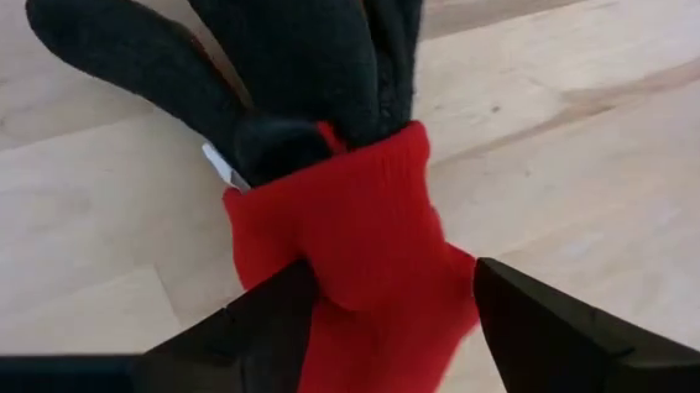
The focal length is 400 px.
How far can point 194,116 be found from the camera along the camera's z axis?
111 mm

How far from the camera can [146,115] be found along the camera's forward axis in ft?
0.422

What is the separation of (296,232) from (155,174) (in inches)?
2.44

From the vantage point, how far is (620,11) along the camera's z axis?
0.185 metres

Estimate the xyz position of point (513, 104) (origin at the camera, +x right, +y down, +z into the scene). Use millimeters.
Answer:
(72, -40, 173)

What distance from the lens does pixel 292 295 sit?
8.2cm

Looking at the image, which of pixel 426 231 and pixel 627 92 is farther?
pixel 627 92

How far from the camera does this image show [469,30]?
0.529ft

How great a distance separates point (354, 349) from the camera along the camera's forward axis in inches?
4.19

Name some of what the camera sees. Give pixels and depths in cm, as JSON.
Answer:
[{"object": "red cuff", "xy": [351, 239], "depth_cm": 10.0}]

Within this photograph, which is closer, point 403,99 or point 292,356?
point 292,356

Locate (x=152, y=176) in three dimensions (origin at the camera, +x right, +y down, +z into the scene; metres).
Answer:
(-0.066, -0.007, 0.132)

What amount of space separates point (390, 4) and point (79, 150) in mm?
105

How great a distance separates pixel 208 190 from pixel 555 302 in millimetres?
112

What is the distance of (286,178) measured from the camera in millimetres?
98

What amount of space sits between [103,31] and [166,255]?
0.234 ft

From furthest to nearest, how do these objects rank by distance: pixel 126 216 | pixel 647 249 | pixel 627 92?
pixel 647 249 > pixel 627 92 > pixel 126 216

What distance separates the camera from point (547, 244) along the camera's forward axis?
0.191 meters
